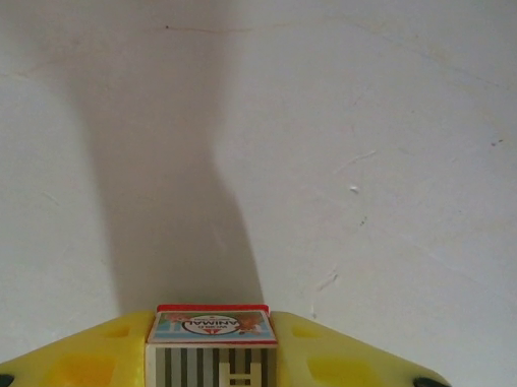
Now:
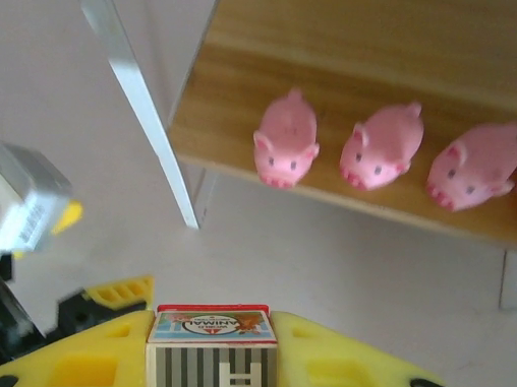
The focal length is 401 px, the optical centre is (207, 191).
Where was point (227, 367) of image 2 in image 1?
moved
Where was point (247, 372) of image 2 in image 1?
moved
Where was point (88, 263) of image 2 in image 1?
out of view
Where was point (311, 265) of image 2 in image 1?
[489, 43]
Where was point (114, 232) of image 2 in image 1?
out of view
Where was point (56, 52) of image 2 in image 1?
out of view
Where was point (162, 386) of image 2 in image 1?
moved
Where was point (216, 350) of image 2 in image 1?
moved
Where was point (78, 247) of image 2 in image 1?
out of view
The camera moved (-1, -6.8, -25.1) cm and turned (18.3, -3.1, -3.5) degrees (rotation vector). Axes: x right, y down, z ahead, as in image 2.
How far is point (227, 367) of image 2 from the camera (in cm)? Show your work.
In image 1: it moved, so can't triangulate
Depth ~ 7.2 cm
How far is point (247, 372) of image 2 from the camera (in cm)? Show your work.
In image 1: it moved, so can't triangulate
Depth ~ 7.2 cm
